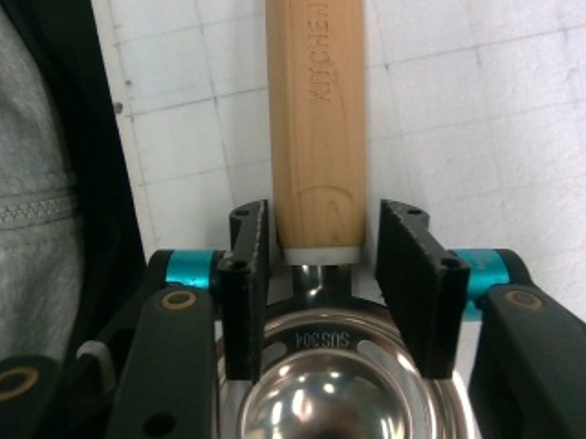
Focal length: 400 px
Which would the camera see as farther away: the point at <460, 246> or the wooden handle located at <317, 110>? the point at <460, 246>
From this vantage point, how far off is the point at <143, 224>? roughly 11.2cm
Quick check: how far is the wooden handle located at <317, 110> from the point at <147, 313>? roughly 5.5cm
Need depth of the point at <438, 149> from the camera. roughly 11.0cm
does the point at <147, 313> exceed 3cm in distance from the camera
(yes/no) yes
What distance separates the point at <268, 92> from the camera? roughly 10.6cm
